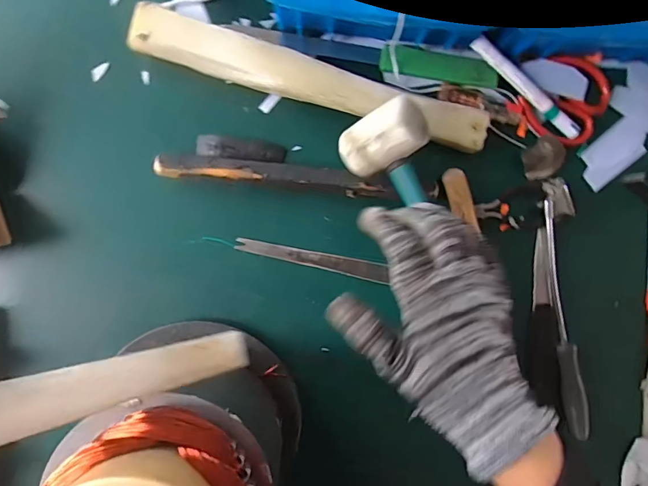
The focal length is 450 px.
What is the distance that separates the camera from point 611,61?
442 mm

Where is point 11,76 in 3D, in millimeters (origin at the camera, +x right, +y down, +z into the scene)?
(-290, -155, 439)

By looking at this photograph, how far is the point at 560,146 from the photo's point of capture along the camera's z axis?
0.440 metres

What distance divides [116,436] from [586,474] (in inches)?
11.18

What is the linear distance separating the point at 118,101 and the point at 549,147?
0.419 m

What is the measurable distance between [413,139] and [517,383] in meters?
0.204

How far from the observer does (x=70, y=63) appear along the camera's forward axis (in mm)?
437

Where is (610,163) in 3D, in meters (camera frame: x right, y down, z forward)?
(0.299, -0.084, 0.454)

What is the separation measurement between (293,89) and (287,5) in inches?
2.83

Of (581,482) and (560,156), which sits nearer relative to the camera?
(581,482)

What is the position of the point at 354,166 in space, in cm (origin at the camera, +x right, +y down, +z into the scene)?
(2.8, -6.8, 40.0)

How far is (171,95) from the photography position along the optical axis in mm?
448

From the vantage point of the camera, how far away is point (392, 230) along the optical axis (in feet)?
0.910

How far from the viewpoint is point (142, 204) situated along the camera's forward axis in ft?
1.543

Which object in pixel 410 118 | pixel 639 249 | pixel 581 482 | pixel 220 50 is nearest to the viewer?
pixel 581 482

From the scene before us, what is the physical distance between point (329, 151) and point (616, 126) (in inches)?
11.80

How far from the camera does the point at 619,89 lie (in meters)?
0.450

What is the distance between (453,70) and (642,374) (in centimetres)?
38.1

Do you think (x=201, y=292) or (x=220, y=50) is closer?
(x=220, y=50)

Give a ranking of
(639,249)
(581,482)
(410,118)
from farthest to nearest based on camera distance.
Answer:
(639,249), (410,118), (581,482)

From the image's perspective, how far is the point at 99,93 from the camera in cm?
44.2

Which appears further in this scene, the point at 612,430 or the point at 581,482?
the point at 612,430

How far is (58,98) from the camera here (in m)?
0.442
